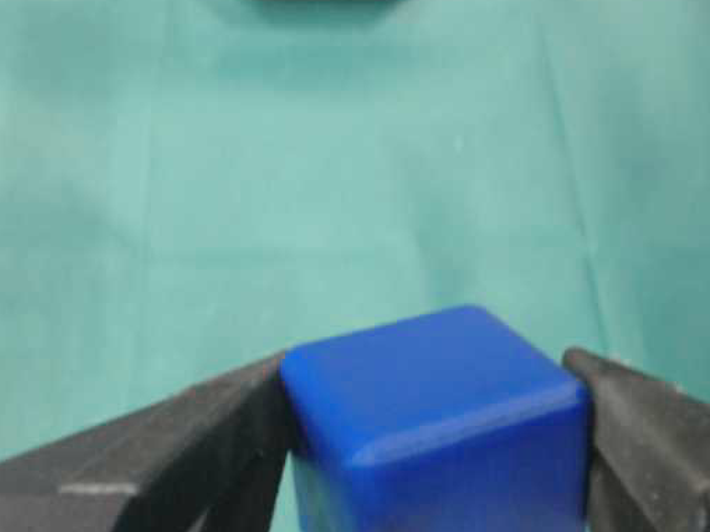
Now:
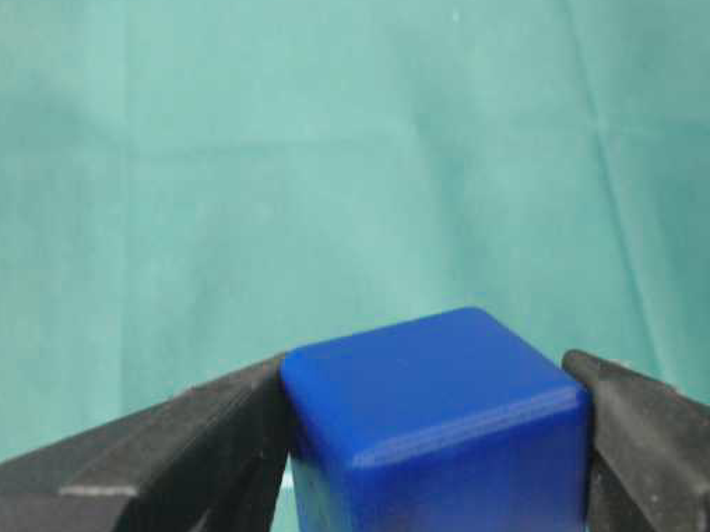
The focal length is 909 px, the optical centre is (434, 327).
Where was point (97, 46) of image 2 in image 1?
[122, 156]
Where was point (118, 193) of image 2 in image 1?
[131, 292]
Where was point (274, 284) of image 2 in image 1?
hidden
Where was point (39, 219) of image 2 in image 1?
[55, 314]
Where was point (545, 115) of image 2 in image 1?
[539, 236]
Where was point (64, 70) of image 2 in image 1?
[91, 177]
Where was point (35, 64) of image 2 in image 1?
[64, 170]
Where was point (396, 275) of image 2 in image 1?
hidden
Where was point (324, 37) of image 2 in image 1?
[335, 156]
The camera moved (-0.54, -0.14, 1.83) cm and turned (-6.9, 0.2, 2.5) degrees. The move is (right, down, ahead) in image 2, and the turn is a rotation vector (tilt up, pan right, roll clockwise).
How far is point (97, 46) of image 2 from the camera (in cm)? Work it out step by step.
Same point in image 1: (122, 156)
Lens distortion: small
Corrected for the turn = (122, 156) rotated by (6.9, -0.2, -2.5) degrees = (99, 54)
Disparity in y = 54 - 46 = 8 px, too small to triangulate
Depth ≈ 42.9 cm
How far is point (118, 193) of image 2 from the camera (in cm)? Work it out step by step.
Same point in image 1: (131, 292)
Lens distortion: small
Corrected for the turn = (131, 292) rotated by (6.9, -0.2, -2.5) degrees = (120, 195)
Disparity in x = 120 - 118 = 2 px, too small to triangulate
Depth ≈ 40.7 cm
